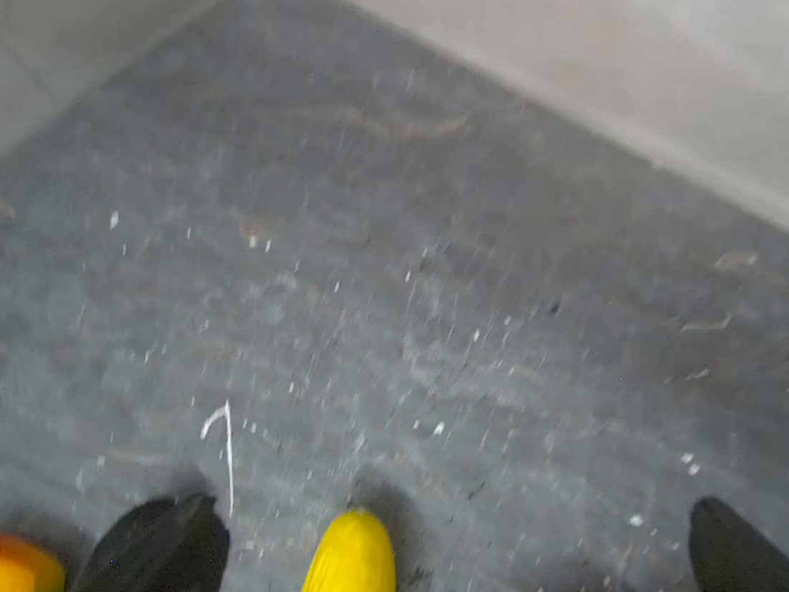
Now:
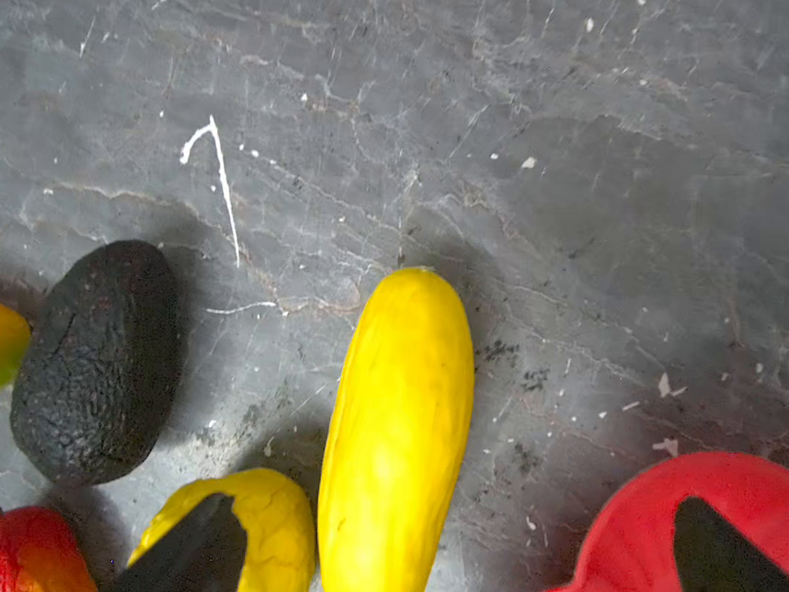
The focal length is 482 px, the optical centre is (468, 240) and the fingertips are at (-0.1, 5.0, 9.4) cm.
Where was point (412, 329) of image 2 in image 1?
[349, 558]
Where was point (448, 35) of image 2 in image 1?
[388, 344]
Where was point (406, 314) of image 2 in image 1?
[346, 546]
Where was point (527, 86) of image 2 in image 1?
[437, 376]
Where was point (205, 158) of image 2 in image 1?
[218, 433]
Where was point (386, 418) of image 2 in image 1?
out of view
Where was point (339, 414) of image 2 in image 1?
out of view
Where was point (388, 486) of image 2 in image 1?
out of view
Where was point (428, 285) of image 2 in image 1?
[363, 522]
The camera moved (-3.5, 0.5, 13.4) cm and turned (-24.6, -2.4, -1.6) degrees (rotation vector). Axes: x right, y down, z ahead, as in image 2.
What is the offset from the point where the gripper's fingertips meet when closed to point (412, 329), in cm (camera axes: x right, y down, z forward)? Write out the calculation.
In image 1: (349, 558)
Lens distortion: small
Without the rotation = (349, 558) rotated by (24.6, 2.4, 1.6) degrees = (382, 311)
Shift in x = 382 − 412 = -30 px
Pixels from centre = 382 − 468 = -86 px
Depth = (focal length × move right − pixels from centre × move ahead) ÷ shift = (482 × (-3.5) − (-86) × 13.4) ÷ (-30) = (-1687 − (-1152.4)) ÷ (-30) = -534.6 ÷ (-30) = 17.8 cm
Right of the camera ≈ -2.1 cm
Down from the camera ≈ 3.1 cm
Offset = (right, down, depth) − fingertips = (-2.1, 3.1, 17.8) − (-0.1, 5.0, 9.4) = (-2.0, -1.9, 8.4) cm
Between the fingers? no
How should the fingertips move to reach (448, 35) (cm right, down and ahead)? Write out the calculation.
In image 1: (388, 344)
Lens distortion: small, but non-square pixels can throw off triangulation
Depth by eye ≈ 23.1 cm
Right of the camera ≈ -0.9 cm
Down from the camera ≈ -9.2 cm
Offset = (right, down, depth) − fingertips = (-0.9, -9.2, 23.1) − (-0.1, 5.0, 9.4) = (-0.8, -14.2, 13.7) cm
Between the fingers? no
